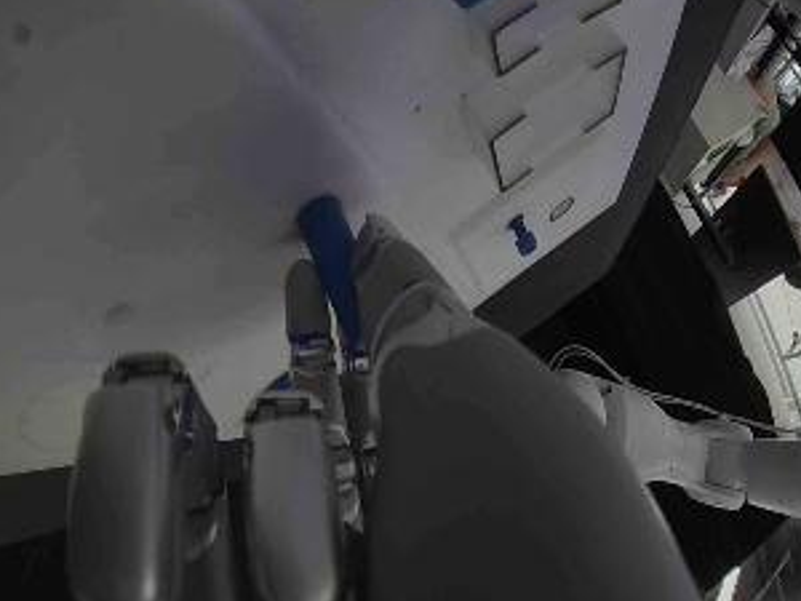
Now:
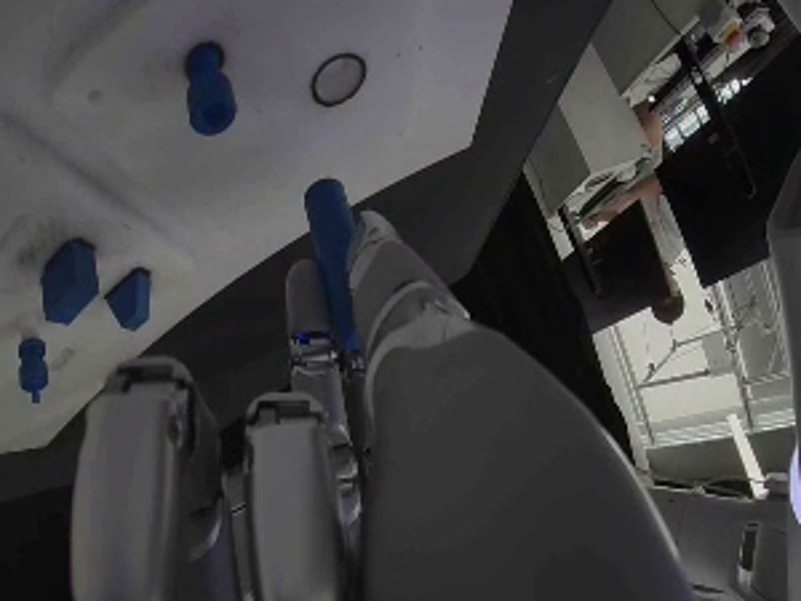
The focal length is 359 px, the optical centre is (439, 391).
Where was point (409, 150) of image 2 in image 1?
[583, 216]
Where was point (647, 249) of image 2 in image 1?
[775, 212]
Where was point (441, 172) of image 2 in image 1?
[598, 218]
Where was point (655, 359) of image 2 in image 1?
[799, 327]
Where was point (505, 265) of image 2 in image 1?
[640, 251]
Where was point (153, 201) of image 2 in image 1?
[468, 272]
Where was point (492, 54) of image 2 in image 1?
[628, 159]
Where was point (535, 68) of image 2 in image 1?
[653, 149]
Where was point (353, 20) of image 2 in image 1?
[570, 182]
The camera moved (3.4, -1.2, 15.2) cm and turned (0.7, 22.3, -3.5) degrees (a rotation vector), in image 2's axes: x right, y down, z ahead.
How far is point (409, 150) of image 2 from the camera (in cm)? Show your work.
Match in image 1: (583, 216)
Lens distortion: too large to triangulate
Depth ≈ 19.3 cm
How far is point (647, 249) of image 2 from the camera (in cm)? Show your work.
Match in image 1: (775, 212)
Lens distortion: too large to triangulate
Depth ≈ 131.6 cm
